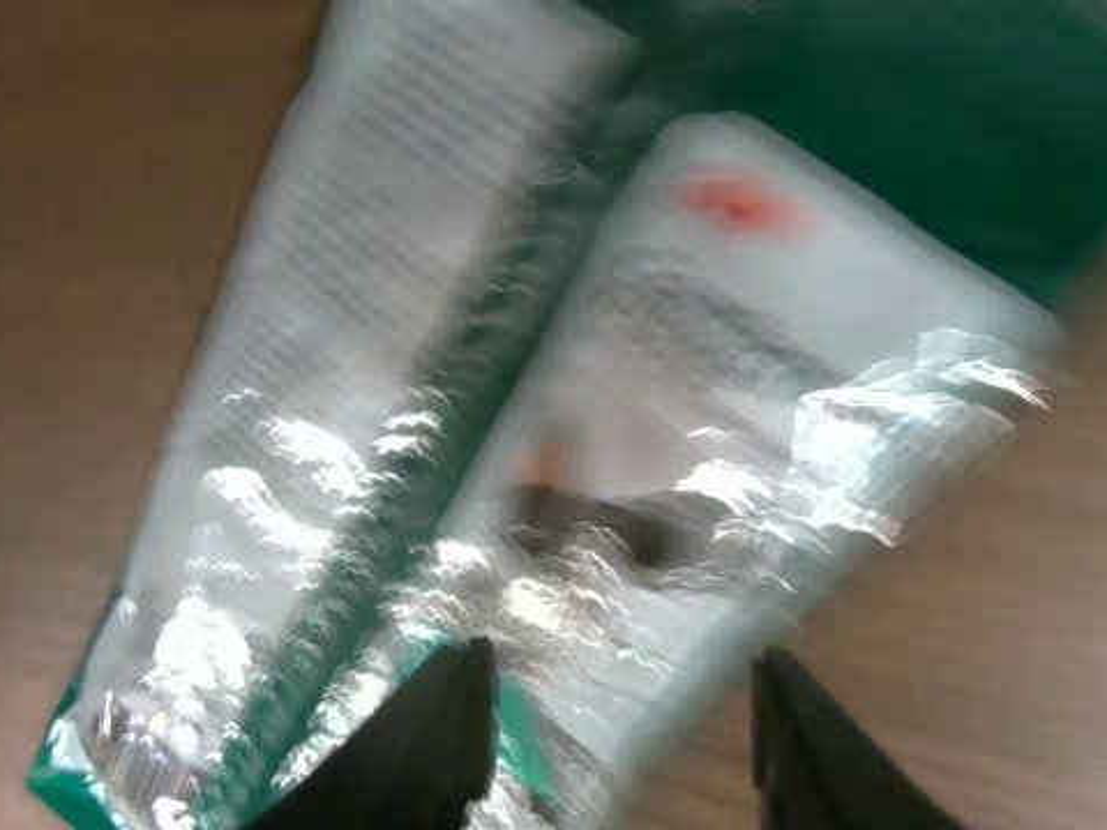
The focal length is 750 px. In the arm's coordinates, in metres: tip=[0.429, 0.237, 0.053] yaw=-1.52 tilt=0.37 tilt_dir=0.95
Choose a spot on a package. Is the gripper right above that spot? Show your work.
Package: at (566, 439)
Where the gripper would land: (694, 531)
Error right in the picture ≈ -0.027 m
Error up in the picture ≈ 0.017 m
Picture right, in the arm's axes = (cos(yaw), sin(yaw)) = (cos(-1.52), sin(-1.52)) = (0.051, -0.999)
Picture up, in the arm's axes = (-sin(yaw), cos(yaw)) = (0.999, 0.051)
Move = error right · picture right + error up · picture up = -0.027 · (0.051, -0.999) + 0.017 · (0.999, 0.051) = (0.016, 0.028) m
New position = tip + move = (0.429, 0.237) + (0.016, 0.028) = (0.445, 0.265) m
Distance to move = √(0.016² + 0.028²) = 0.032 m
Lined up (within 0.02 m)? 0.032 ≥ 0.02, so no
